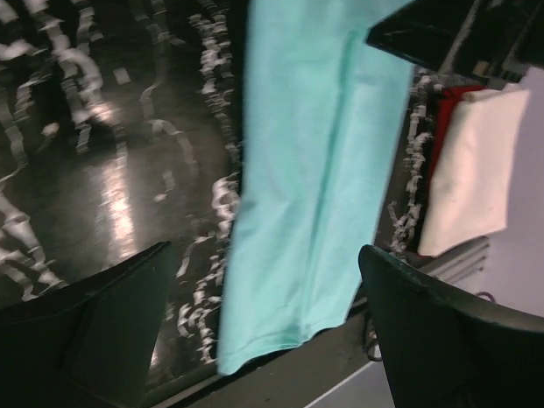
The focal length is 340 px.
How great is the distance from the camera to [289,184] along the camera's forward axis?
0.345 m

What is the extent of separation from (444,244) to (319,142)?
1.038 feet

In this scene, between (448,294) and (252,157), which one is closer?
(448,294)

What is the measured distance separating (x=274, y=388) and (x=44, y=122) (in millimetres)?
398

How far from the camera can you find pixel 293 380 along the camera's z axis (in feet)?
1.513

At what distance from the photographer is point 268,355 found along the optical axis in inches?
16.60

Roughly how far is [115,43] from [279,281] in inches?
10.73

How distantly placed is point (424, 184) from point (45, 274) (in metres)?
0.487

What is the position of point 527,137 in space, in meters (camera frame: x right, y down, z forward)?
(0.478, -0.125, 0.633)

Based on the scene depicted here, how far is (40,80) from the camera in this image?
0.213m

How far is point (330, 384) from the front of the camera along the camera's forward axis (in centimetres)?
52.1

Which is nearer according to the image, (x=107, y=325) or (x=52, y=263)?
(x=107, y=325)

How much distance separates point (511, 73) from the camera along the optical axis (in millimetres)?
248

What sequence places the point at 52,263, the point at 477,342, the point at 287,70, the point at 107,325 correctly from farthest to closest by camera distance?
the point at 287,70 → the point at 52,263 → the point at 107,325 → the point at 477,342

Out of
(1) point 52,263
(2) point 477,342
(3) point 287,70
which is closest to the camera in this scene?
(2) point 477,342

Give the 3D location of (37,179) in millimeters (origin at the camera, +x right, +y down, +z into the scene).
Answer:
(-157, -17, 226)

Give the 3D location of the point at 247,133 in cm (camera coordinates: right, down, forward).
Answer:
(-2.2, -6.2, 30.3)

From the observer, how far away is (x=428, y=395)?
0.281 ft

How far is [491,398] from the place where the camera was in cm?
6.5

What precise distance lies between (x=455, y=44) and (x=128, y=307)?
24.3cm

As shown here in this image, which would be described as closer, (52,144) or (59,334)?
(59,334)

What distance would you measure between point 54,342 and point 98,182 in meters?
0.205

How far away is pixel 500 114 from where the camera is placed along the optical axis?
48.8 centimetres
